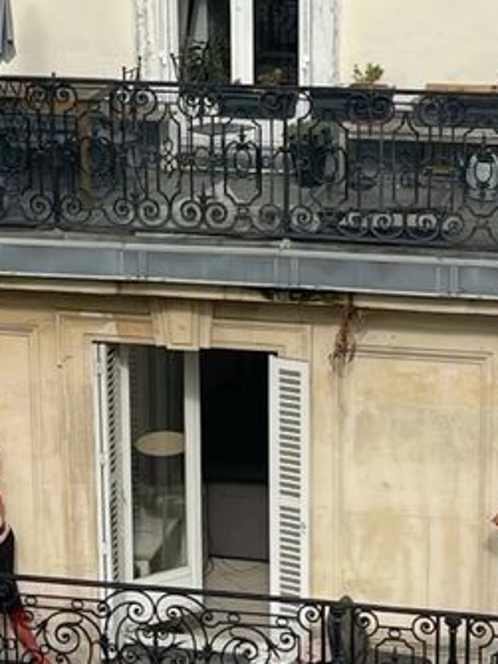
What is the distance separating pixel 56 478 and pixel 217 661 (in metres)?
1.97

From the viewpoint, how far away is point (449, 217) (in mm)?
12280

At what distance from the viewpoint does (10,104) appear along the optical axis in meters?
13.0

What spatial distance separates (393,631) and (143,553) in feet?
7.20

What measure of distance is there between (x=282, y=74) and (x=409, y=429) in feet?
11.0

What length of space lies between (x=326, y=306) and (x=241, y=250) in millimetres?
819

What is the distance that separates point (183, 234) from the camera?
12479 millimetres

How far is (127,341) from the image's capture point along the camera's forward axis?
1308cm

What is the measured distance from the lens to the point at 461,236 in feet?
39.8

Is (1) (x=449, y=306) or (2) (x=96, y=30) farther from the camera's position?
(2) (x=96, y=30)

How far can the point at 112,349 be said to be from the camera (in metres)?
13.3

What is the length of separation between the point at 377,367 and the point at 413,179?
1.41 meters

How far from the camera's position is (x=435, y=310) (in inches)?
485

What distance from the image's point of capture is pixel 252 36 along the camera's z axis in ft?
47.1

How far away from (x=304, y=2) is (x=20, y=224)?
10.4 feet

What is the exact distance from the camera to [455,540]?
511 inches

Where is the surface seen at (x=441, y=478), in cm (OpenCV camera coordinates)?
(142, 108, 1291)

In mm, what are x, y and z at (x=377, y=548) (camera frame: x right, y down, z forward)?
(969, 1622, 13144)

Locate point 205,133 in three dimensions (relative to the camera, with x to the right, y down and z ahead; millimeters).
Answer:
(-332, -1505, 13140)
